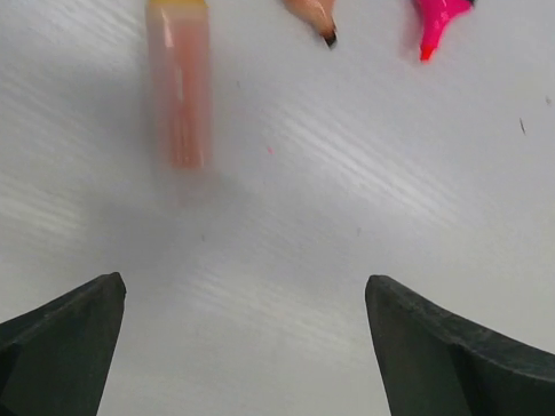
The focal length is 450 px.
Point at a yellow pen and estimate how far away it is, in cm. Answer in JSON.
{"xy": [179, 32], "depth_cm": 17.2}
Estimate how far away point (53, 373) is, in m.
0.10
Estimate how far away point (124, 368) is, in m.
0.22
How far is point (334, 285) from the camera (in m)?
0.23
